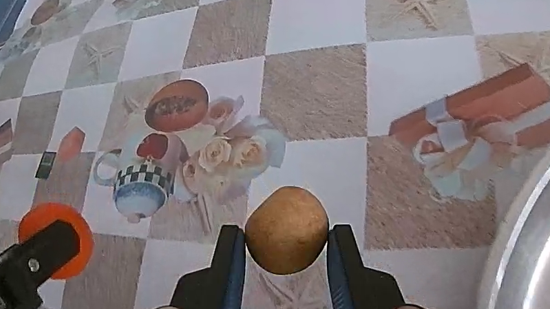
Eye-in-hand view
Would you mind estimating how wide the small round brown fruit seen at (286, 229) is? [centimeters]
~2.7cm.

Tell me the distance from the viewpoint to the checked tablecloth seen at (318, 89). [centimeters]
~25.1cm.

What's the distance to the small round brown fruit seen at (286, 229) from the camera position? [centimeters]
~11.7cm.

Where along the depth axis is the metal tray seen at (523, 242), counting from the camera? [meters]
~0.152m.

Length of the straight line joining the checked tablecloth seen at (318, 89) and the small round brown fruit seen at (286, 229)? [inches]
~5.7in.

